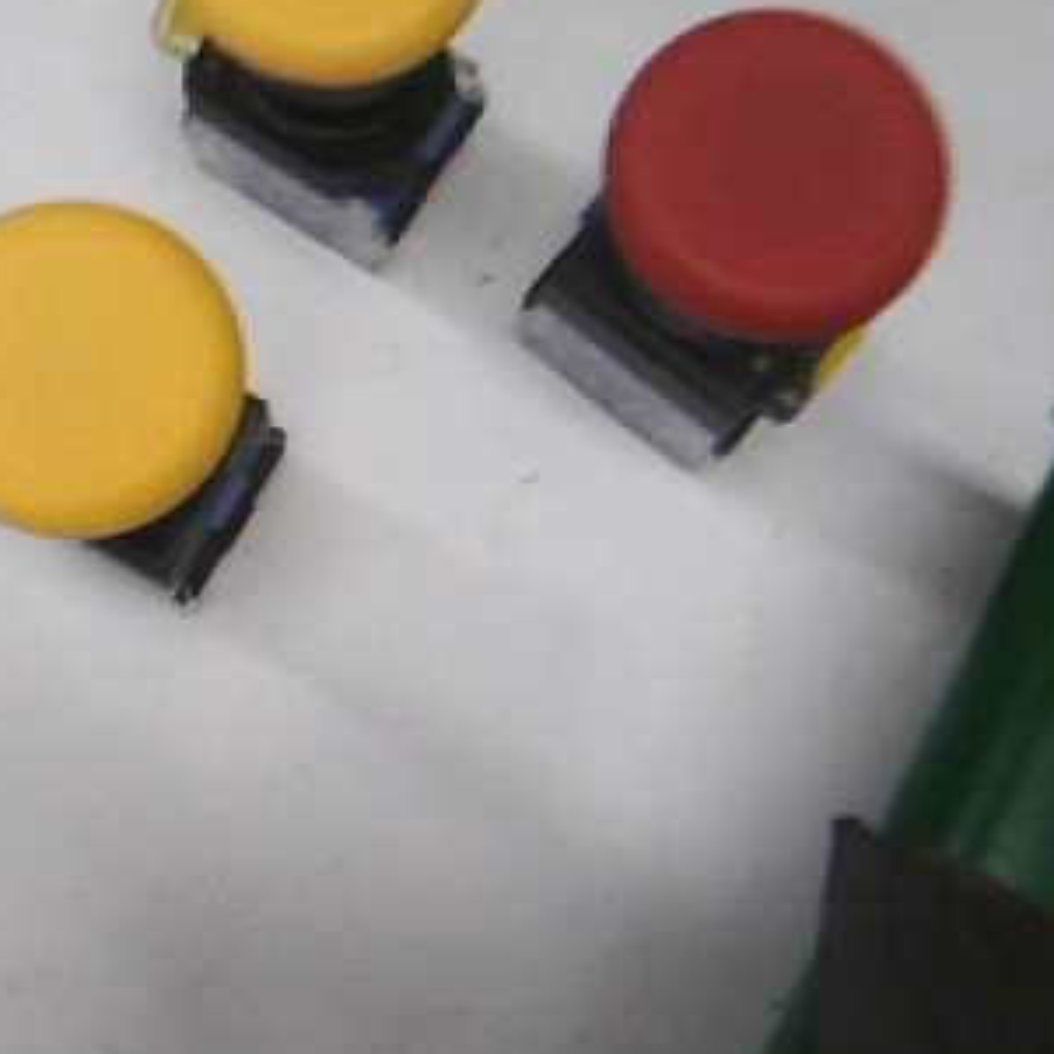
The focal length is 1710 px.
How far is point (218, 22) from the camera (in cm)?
19.8
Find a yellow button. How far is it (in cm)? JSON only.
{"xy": [71, 337], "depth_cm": 18.9}
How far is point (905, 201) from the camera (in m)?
0.190
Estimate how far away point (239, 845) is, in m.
0.255
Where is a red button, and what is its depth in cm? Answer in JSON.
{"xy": [779, 145], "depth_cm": 19.1}
